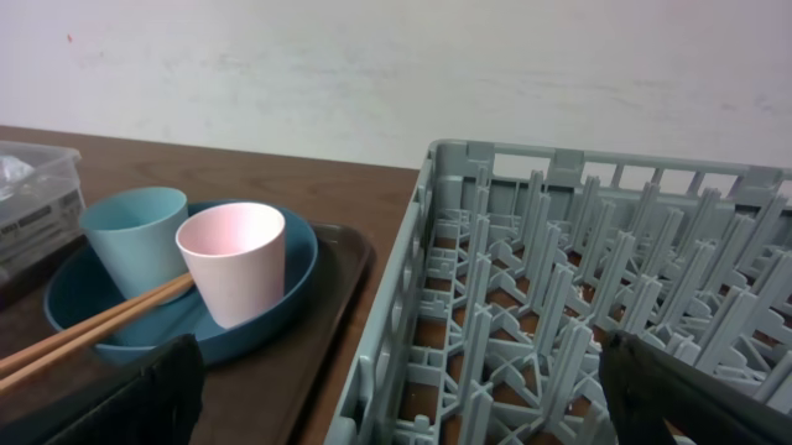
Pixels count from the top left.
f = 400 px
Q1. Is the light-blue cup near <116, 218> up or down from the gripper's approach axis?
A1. Down.

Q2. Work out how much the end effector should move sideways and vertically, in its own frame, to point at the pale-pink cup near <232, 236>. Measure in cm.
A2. Left: 13 centimeters, down: 8 centimeters.

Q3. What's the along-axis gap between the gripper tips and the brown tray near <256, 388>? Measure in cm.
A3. Roughly 13 centimeters.

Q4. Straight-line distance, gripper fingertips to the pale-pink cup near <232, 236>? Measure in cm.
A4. Roughly 26 centimeters.

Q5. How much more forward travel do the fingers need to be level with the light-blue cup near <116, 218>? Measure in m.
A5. Roughly 0.23 meters.

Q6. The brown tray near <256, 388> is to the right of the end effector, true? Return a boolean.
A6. False

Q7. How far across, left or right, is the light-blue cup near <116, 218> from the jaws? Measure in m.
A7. Left: 0.23 meters.

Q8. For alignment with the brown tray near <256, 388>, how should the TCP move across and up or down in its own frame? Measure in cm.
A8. Left: 10 centimeters, down: 15 centimeters.

